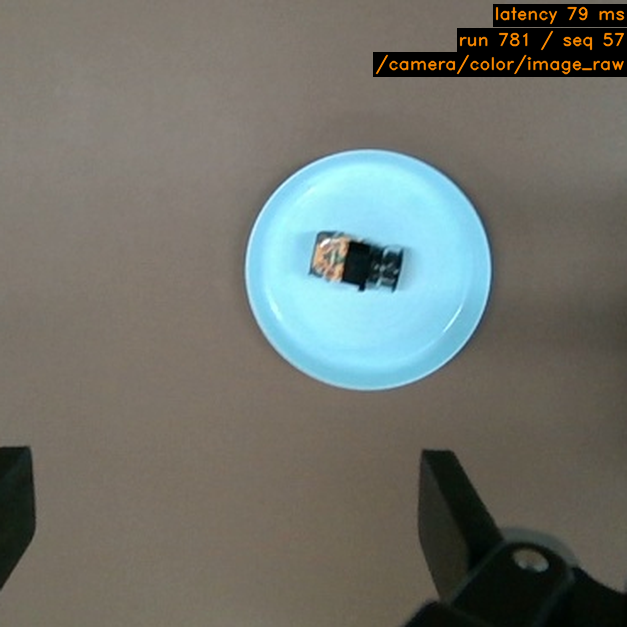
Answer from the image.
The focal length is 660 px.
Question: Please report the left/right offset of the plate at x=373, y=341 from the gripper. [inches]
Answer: 3.7 inches right

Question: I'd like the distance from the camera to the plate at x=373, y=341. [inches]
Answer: 20.6 inches

